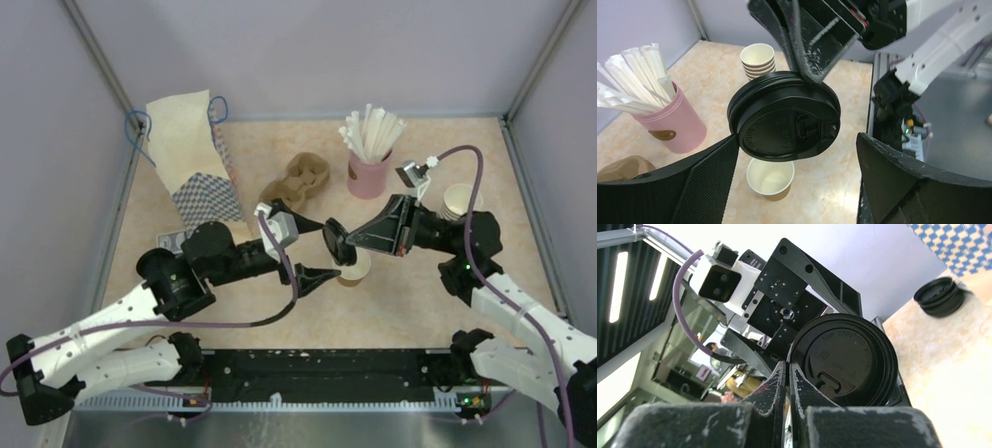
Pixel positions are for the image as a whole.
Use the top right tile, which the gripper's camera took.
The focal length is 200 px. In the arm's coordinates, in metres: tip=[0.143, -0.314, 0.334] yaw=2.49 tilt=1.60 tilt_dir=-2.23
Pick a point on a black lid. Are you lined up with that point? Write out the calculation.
Black lid: pixel (783, 123)
Spot straight below the gripper: (797, 138)
Gap right in the image ≈ -0.008 m
Gap up in the image ≈ -0.001 m
Image right, in the arm's axes = (cos(yaw), sin(yaw)) = (cos(2.49), sin(2.49)) = (-0.795, 0.606)
Image up, in the arm's axes = (-sin(yaw), cos(yaw)) = (-0.606, -0.795)
Move = gap right × image right + gap up × image up = -0.008 × (-0.795, 0.606) + (-0.001) × (-0.606, -0.795) = (0.007, -0.004) m
Target = tip + move = (0.143, -0.314) + (0.007, -0.004) = (0.150, -0.318) m
Length of the move = √(0.007² + (-0.004)²) = 0.008 m
Lined up (within 0.02 m)? 0.008 < 0.02, so yes
